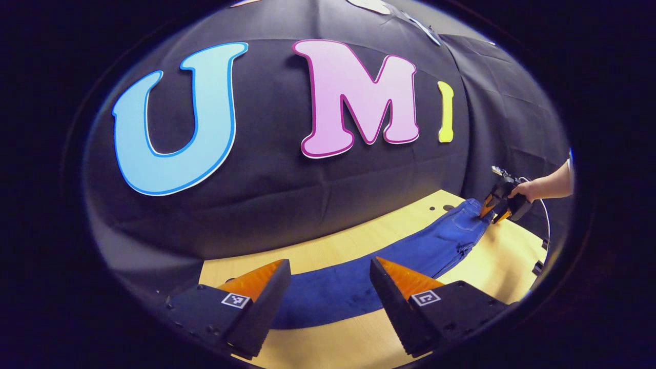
Estimate the camera's range to the wooden table at (328,251). (Unit: centimetres)
=> Roughly 45.2 cm
What's the range from the camera to point (232,275) (centimetres)?
=> Roughly 36.3 cm
Which one's further back, point (292,68) or point (421,145)?
=> Point (421,145)
need distance point (232,275) to the wooden table at (328,251)
(Unit: centimetres)
=> Roughly 31.2 cm
Which of these is closer to the viewer: point (275,268) or point (331,129)?
=> Point (275,268)
